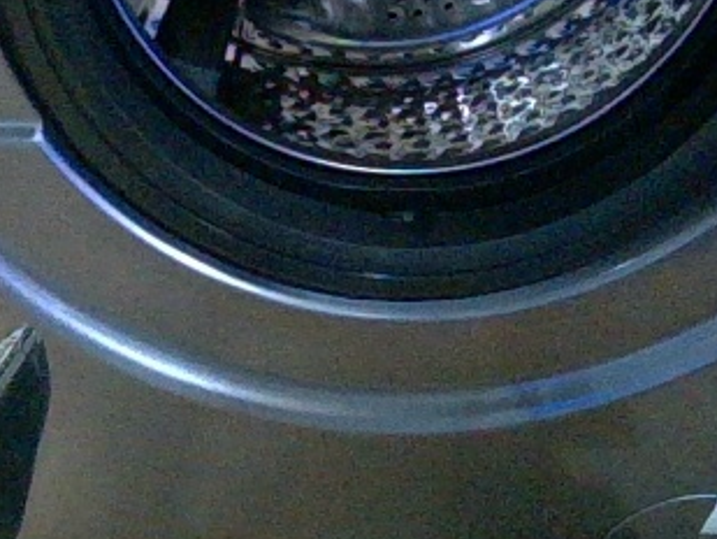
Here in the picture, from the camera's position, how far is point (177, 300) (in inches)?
18.83

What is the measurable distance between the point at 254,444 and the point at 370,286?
0.123m

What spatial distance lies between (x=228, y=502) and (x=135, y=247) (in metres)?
0.195

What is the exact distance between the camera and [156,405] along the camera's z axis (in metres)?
0.518

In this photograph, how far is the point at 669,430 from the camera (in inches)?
21.13

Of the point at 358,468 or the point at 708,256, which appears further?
the point at 358,468

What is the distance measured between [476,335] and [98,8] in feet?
0.828

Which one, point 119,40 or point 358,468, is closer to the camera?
point 119,40

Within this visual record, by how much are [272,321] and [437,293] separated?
8.8cm

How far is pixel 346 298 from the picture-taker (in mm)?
490

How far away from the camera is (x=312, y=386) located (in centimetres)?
51.9

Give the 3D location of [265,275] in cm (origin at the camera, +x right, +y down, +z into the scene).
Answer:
(-4.8, 0.2, 48.2)

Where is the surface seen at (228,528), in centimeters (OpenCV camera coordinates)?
(-8.2, 16.1, 59.1)

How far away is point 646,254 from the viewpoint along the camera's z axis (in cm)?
46.6

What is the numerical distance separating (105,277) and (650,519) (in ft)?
1.193

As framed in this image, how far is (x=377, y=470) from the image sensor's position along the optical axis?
55.5cm

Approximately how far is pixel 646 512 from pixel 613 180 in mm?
225

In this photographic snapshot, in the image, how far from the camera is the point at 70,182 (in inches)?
16.87

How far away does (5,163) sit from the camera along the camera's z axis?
16.50 inches

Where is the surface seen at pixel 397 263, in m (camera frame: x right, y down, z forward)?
(0.020, -0.004, 0.488)
